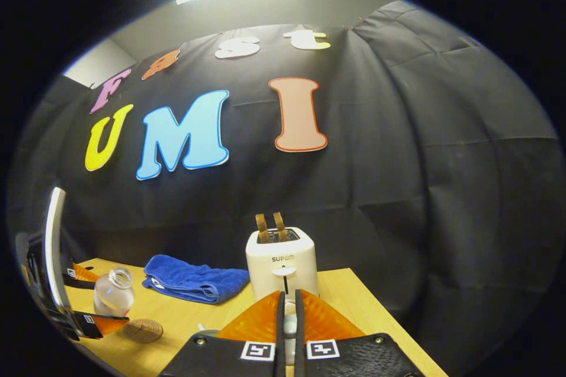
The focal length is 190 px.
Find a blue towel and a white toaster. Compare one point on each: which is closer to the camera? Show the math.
Blue towel: pixel (201, 284), depth ≈ 37.5 cm
White toaster: pixel (283, 271), depth ≈ 28.5 cm
Depths: 28.5 < 37.5
Closer to the camera: white toaster
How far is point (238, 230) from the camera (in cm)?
53.1
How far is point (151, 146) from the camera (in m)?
0.481
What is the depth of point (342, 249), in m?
0.544
